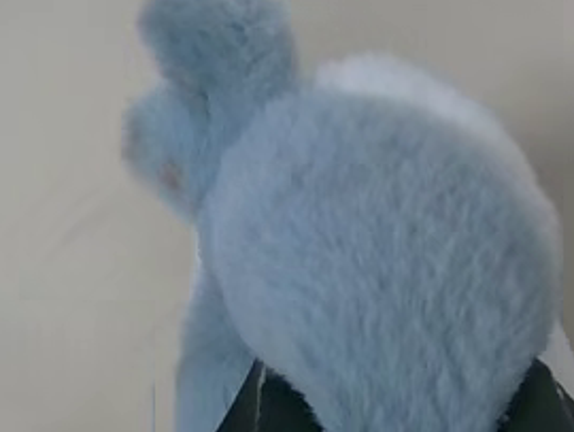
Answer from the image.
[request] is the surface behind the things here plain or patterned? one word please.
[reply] plain
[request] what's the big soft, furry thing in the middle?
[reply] a plush toy
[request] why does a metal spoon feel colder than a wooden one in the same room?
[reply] metal conducts heat away from your hand faster than wood does.
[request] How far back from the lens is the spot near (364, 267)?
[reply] 2.8 inches.
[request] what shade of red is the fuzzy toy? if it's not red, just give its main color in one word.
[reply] blue
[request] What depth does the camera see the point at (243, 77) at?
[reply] 3.7 inches.
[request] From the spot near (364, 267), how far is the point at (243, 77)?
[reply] 1.2 inches.
